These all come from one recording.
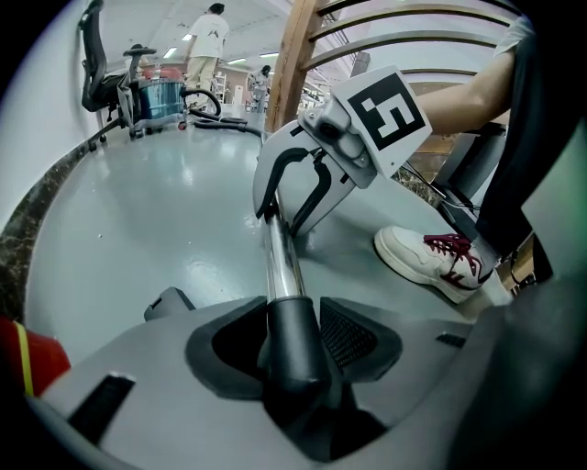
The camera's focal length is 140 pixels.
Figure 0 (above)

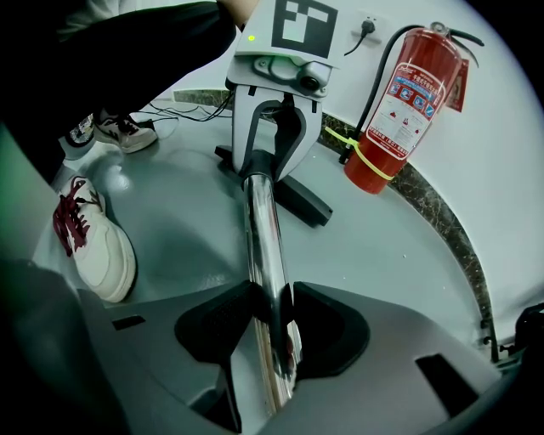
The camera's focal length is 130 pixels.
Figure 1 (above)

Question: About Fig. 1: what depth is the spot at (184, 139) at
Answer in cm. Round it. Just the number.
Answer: 31

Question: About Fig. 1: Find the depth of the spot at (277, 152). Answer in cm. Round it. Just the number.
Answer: 17

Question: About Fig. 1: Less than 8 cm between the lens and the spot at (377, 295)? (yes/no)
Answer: No

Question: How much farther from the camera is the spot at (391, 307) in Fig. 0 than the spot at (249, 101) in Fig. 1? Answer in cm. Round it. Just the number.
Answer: 7

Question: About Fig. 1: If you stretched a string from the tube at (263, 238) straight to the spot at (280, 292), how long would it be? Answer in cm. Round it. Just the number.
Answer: 5

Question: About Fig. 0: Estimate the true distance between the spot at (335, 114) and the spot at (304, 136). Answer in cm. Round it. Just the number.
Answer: 4

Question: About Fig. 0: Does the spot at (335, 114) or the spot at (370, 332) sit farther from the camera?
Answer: spot at (335, 114)

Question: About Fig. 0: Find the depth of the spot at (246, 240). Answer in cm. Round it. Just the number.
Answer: 19

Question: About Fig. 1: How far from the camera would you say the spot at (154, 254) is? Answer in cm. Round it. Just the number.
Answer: 15

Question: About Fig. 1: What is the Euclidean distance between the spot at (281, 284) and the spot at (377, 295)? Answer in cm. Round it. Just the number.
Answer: 20

